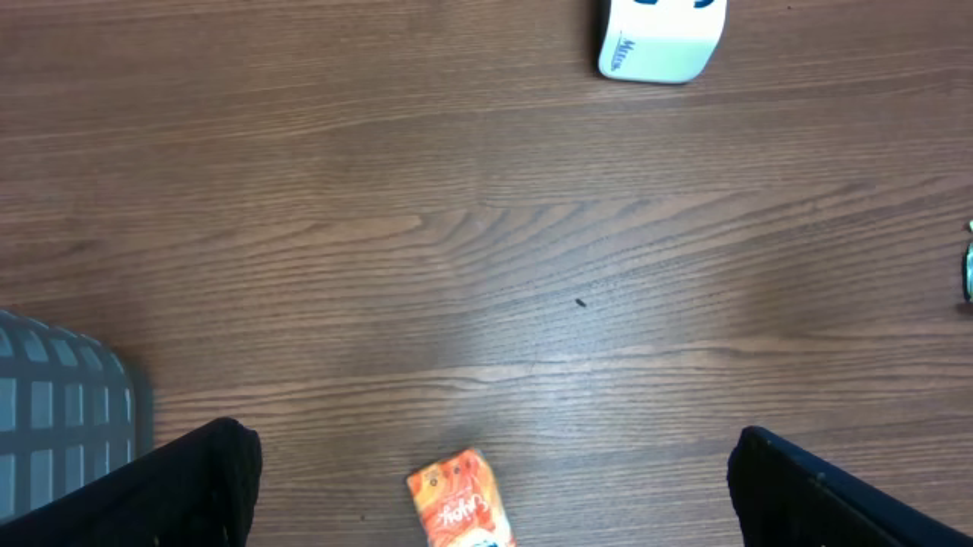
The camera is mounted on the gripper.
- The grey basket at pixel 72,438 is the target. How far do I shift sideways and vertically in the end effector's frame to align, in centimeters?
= left: 21.5, down: 11.4
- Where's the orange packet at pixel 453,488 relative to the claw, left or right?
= left
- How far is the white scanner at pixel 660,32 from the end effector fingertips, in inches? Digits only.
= 15.2
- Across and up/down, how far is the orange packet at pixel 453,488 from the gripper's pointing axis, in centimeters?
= left: 2.3, down: 19.4
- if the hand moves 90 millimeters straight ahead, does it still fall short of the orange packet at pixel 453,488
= Yes.
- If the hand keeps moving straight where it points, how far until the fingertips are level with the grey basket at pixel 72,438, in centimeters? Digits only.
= 11.8
